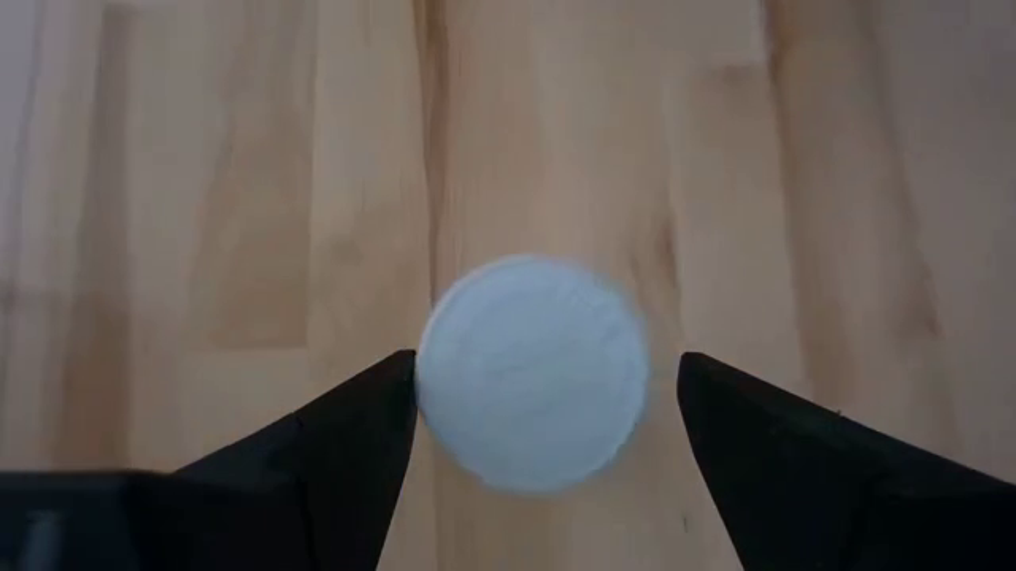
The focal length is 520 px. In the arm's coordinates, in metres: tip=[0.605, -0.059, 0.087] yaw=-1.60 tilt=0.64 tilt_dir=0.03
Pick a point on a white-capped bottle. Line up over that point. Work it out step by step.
White-capped bottle: at (534, 394)
Going straight down, the gripper lands at: (559, 380)
Gap right in the image: about -0.005 m
Gap up in the image: about -0.003 m
Image right, in the arm's axes = (cos(yaw), sin(yaw)) = (cos(-1.60), sin(-1.60)) = (-0.029, -1.000)
Image up, in the arm's axes = (-sin(yaw), cos(yaw)) = (1.000, -0.029)
Move = gap right * image right + gap up * image up = -0.005 * (-0.029, -1.000) + (-0.003) * (1.000, -0.029) = (-0.003, 0.005) m
New position = tip + move = (0.605, -0.059) + (-0.003, 0.005) = (0.602, -0.054) m
Distance to move = sqrt((-0.003)^2 + 0.005^2) = 0.006 m
Already lined up (within 0.02 m)? 0.006 < 0.02, so yes
